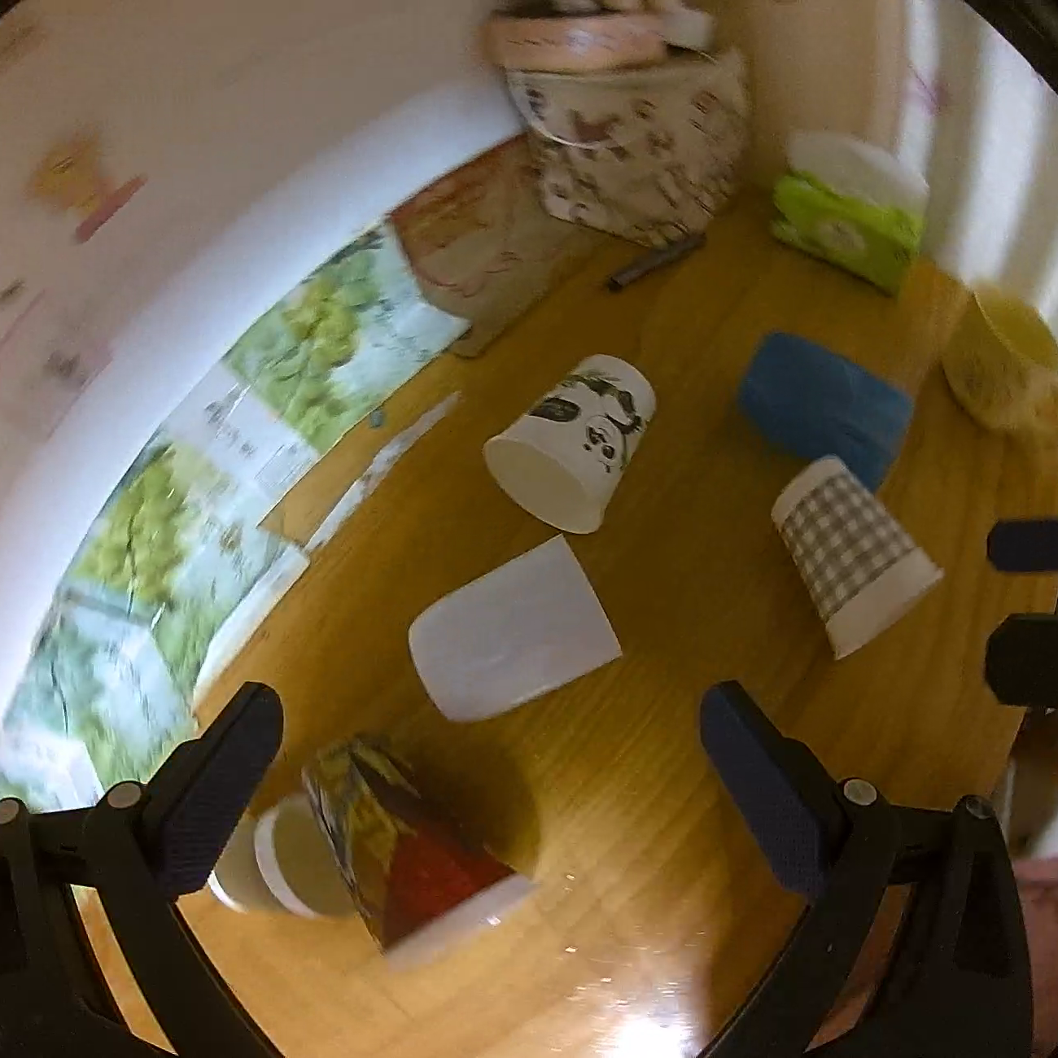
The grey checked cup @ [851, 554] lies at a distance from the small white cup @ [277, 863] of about 30 cm.
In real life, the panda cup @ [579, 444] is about 10 cm long.
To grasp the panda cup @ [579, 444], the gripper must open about 6 cm.
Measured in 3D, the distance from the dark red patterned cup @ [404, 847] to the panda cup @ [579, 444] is 20 cm.
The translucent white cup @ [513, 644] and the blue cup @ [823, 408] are 21 cm apart.
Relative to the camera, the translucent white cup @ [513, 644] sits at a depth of 22 cm.
